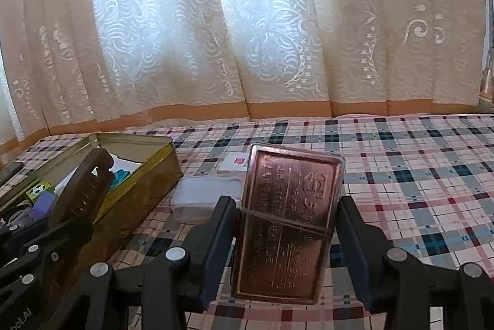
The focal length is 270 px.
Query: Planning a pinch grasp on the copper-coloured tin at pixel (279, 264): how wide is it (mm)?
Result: 41
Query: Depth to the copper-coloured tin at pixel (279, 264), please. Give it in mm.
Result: 108
